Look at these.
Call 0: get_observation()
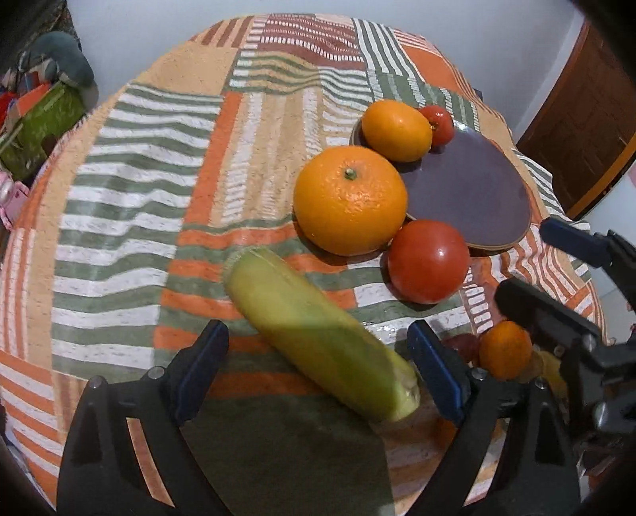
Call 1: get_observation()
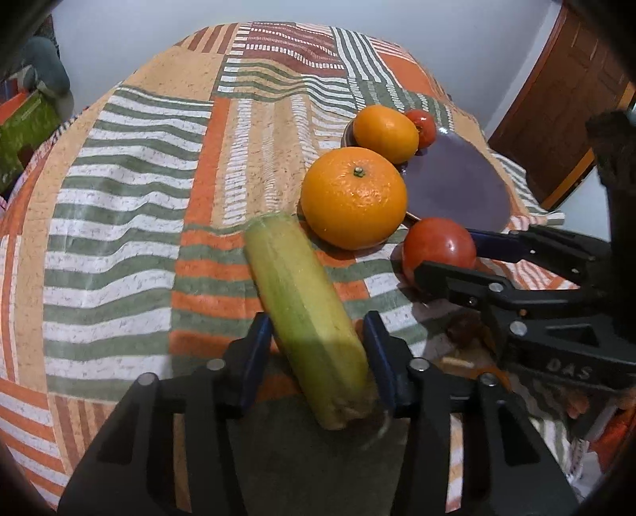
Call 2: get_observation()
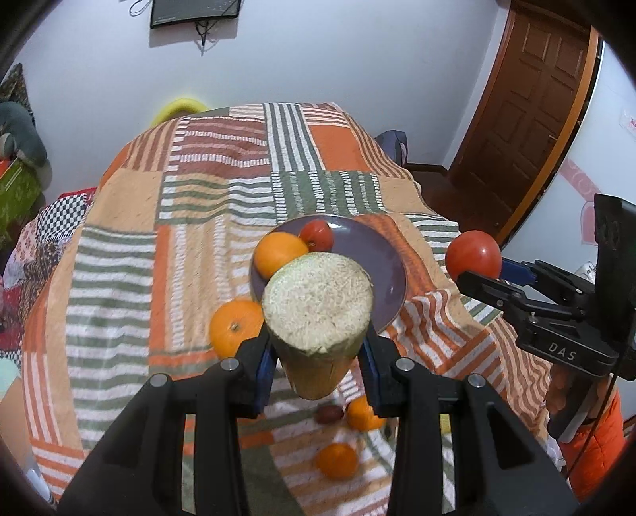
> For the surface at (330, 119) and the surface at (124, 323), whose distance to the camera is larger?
The surface at (330, 119)
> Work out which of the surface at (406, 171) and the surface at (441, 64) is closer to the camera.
The surface at (406, 171)
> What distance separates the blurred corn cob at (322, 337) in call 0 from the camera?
0.097 meters
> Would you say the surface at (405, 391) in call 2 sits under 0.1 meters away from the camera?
Yes
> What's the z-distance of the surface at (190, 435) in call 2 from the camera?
0.153 meters
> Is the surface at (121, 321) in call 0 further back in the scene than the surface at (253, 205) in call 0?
No
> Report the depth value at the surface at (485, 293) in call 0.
0.142 meters
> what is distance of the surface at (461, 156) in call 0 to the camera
0.216 meters
